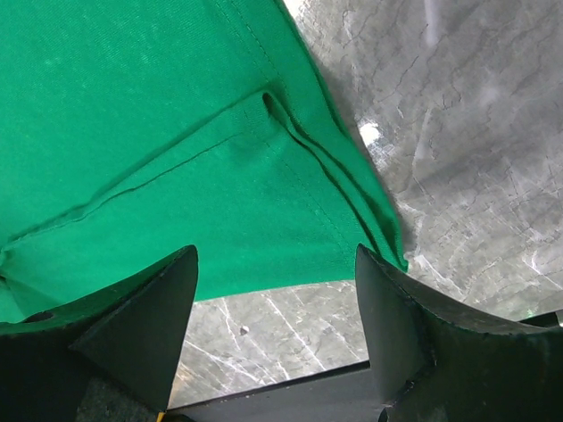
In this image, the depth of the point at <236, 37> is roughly 5 inches.
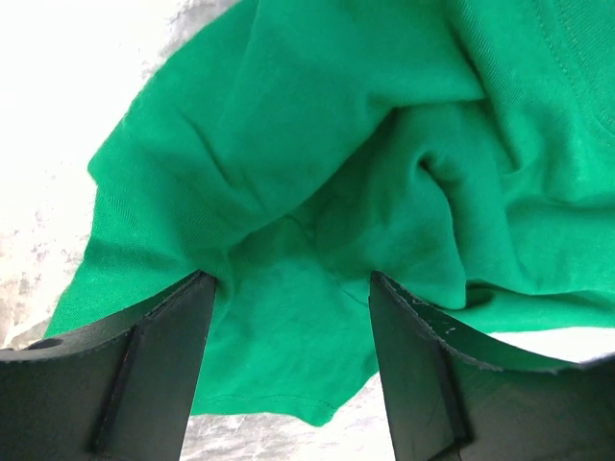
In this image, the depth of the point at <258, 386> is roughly 8 inches.
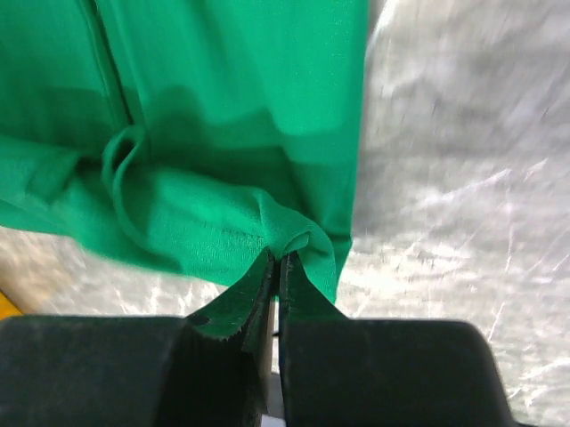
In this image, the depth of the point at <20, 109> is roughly 8 inches.
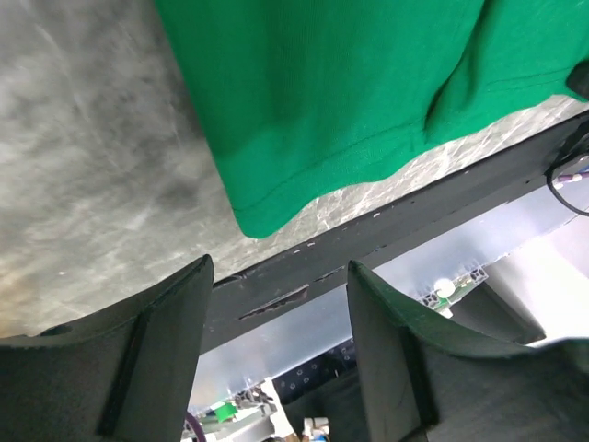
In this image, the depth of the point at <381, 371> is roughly 4 inches.
